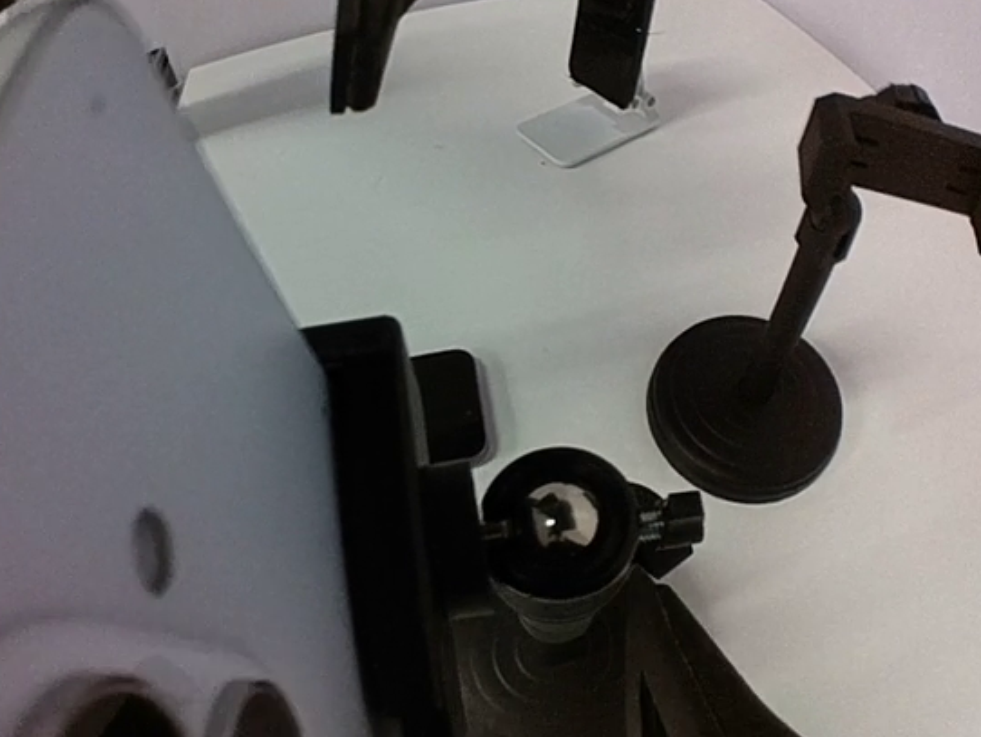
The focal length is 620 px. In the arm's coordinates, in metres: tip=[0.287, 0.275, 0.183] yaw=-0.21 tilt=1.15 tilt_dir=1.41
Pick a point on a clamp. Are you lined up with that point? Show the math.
Clamp: at (384, 516)
Where the gripper would land if lowered vertically: (448, 635)
Gap right in the picture: about -0.007 m
Gap up in the picture: about 0.014 m
Picture right, in the arm's axes = (cos(yaw), sin(yaw)) = (cos(-0.21), sin(-0.21)) = (0.978, -0.208)
Picture up, in the arm's axes = (-sin(yaw), cos(yaw)) = (0.208, 0.978)
Move = gap right * picture right + gap up * picture up = -0.007 * (0.978, -0.208) + 0.014 * (0.208, 0.978) = (-0.004, 0.015) m
Target = tip + move = (0.287, 0.275) + (-0.004, 0.015) = (0.283, 0.290) m
Distance to move = sqrt((-0.004)^2 + 0.015^2) = 0.016 m
Lined up (within 0.02 m)? 0.016 < 0.02, so yes
